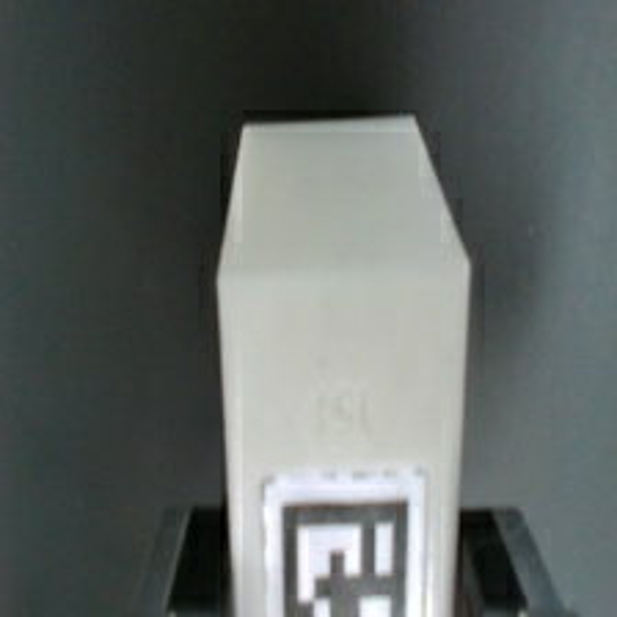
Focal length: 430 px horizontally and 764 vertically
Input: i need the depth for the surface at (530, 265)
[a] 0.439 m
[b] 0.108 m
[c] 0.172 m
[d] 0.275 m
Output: [b]
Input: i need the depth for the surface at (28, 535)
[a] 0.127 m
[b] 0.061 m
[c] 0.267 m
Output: [a]
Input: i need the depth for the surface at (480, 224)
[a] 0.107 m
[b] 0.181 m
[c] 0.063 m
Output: [a]
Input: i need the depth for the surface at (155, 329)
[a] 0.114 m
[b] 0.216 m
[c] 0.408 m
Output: [a]
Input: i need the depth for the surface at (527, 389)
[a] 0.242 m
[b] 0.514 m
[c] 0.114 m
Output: [c]
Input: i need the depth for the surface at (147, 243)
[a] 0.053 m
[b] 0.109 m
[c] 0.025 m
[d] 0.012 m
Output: [b]
